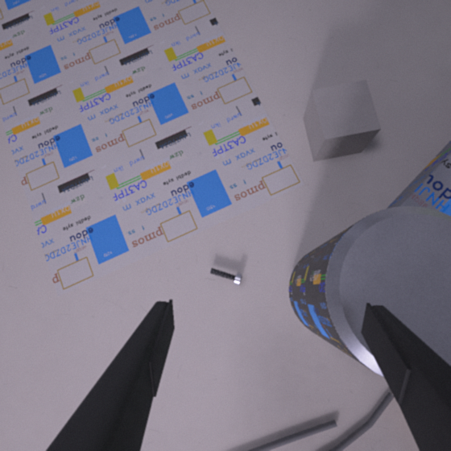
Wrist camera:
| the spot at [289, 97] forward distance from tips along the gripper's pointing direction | 8 inches. |
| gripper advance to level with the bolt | 5 inches. |
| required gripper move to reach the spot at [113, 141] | Left by 5 inches; up by 1 inch; forward by 7 inches. |
